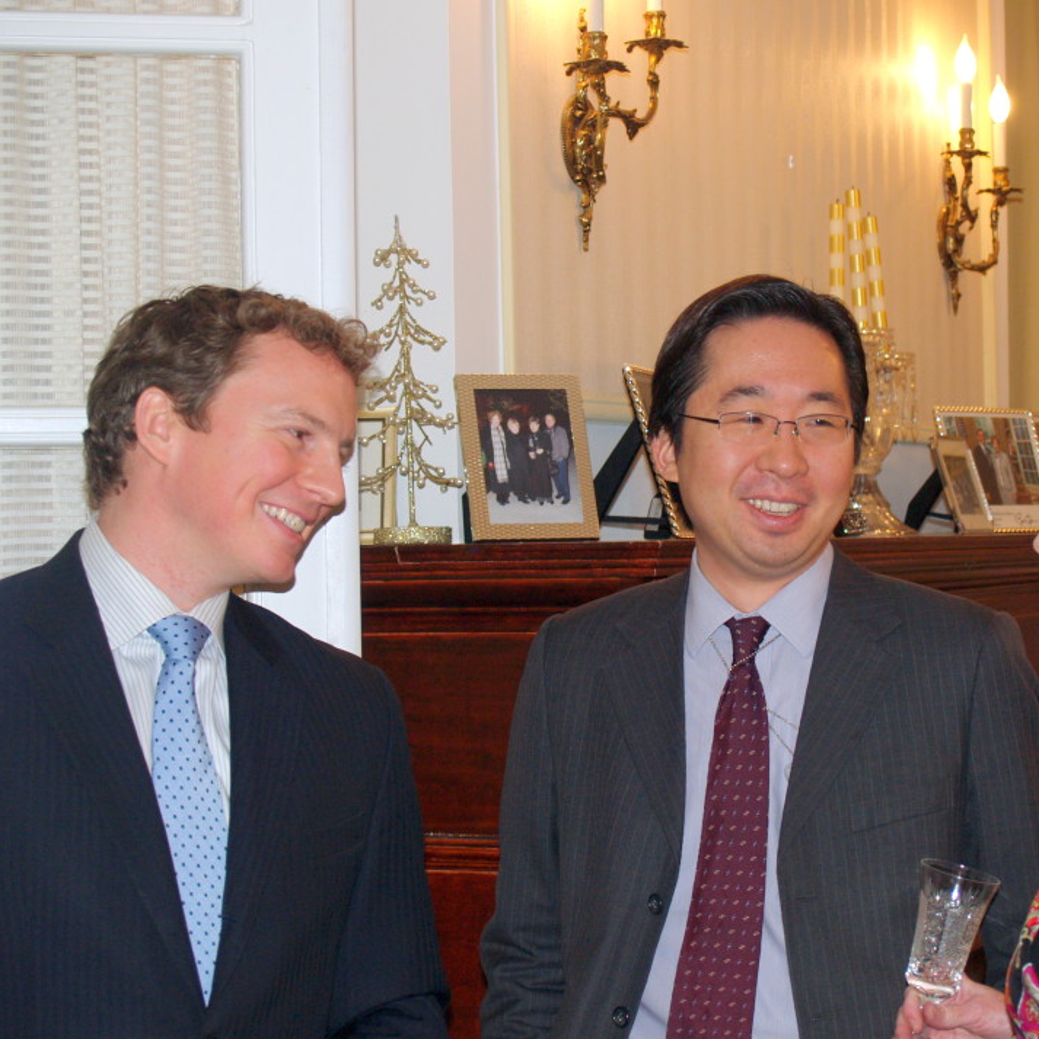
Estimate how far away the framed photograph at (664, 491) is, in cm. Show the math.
Opposite edges: (635, 365), (678, 538)
True size ≈ 37.3 cm
Size in pixels = √((678 − 635)² + (538 − 365)²) = 178 px
Focal length ≈ 1510 px
Distance = focal length × true size / size in pixels = 1510 × 37.3 / 178 = 316.4 cm
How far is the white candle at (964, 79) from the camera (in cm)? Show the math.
Opposite edges: (965, 38), (965, 133)
True size ≈ 31.5 cm
Size in pixels = 133 − 38 = 95 px
Distance = focal length × true size / size in pixels = 1510 × 31.5 / 95 = 500.7 cm
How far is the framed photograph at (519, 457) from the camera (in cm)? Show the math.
Opposite edges: (526, 373), (526, 540)
True size ≈ 32.1 cm
Size in pixels = 540 − 373 = 167 px
Distance = focal length × true size / size in pixels = 1510 × 32.1 / 167 = 290.2 cm
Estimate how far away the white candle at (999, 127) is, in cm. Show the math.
Opposite edges: (999, 77), (999, 168)
True size ≈ 31.1 cm
Size in pixels = 168 − 77 = 91 px
Distance = focal length × true size / size in pixels = 1510 × 31.1 / 91 = 516.1 cm
